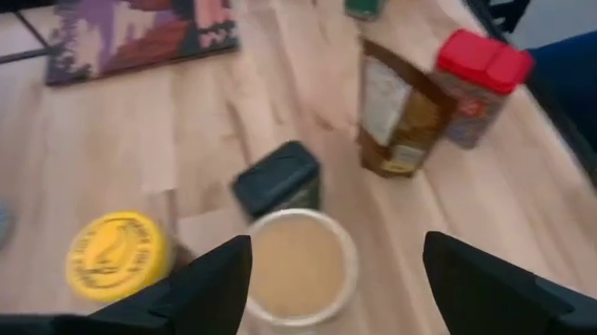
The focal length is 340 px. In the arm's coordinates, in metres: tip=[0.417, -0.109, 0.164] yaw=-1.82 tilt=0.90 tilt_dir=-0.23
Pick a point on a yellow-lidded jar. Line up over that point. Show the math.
Yellow-lidded jar: at (120, 255)
Spot straight below the gripper: (333, 295)
Error right in the image ≈ -0.104 m
Error up in the image ≈ 0.020 m
Image right, in the arm's axes = (cos(yaw), sin(yaw)) = (cos(-1.82), sin(-1.82)) = (-0.247, -0.969)
Image up, in the arm's axes = (-sin(yaw), cos(yaw)) = (0.969, -0.247)
Move = error right × image right + error up × image up = -0.104 × (-0.247, -0.969) + 0.020 × (0.969, -0.247) = (0.045, 0.096) m
New position = tip + move = (0.417, -0.109) + (0.045, 0.096) = (0.462, -0.013) m
Distance to move = √(0.045² + 0.096²) = 0.106 m
Lined up already (within 0.02 m)? 0.106 ≥ 0.02, so no
